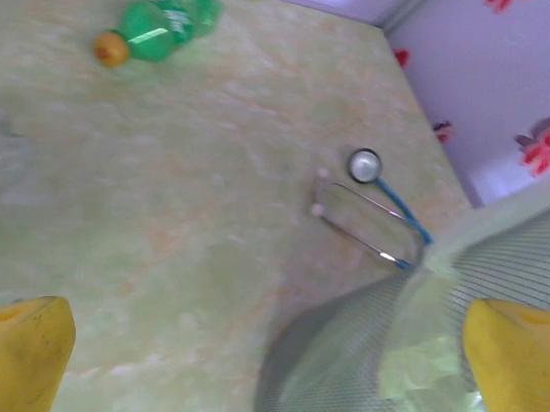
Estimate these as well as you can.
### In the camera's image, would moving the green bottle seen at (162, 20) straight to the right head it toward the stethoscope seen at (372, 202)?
Yes.

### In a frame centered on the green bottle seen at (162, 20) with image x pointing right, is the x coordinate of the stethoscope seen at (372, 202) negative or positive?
Positive.

